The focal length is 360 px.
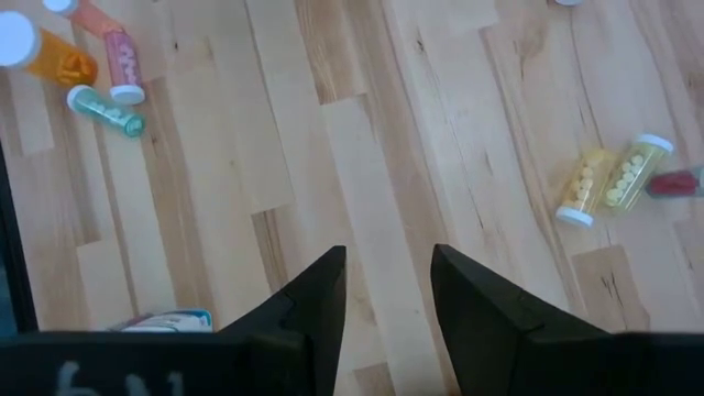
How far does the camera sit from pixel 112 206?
1.111 feet

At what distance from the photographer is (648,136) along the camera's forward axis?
0.284 metres

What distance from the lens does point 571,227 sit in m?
0.304

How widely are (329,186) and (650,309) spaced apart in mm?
292

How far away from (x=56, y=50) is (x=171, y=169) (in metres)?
0.135

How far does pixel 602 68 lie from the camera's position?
0.307 meters

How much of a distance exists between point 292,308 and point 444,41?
12.46 inches

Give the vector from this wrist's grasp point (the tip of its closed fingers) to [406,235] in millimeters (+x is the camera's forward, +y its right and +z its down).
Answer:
(206, 35, 13)

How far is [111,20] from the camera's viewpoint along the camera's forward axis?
0.336m

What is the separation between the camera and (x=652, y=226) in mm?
298

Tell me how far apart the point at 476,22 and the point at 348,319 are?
291 mm

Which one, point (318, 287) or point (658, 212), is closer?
point (318, 287)

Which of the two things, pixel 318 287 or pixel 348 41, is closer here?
pixel 318 287

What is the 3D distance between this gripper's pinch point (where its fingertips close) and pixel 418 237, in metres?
0.210

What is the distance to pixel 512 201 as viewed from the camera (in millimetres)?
309

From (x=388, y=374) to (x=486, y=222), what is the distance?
158mm

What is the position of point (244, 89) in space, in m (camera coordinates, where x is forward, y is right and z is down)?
(0.333, -0.103, -0.104)

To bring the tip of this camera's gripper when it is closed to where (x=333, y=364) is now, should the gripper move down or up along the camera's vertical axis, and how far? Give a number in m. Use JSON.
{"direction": "down", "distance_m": 0.021}

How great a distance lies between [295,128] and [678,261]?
1.143 feet

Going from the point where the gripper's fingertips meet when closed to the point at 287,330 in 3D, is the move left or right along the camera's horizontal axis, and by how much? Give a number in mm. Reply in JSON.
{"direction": "left", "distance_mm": 21}

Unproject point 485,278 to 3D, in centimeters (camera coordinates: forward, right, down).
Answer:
(7.8, 2.9, 1.7)

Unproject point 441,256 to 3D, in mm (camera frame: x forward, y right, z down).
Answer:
(103, 25, 16)

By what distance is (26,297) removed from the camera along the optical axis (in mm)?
341

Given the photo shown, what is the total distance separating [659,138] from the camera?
10.97 inches
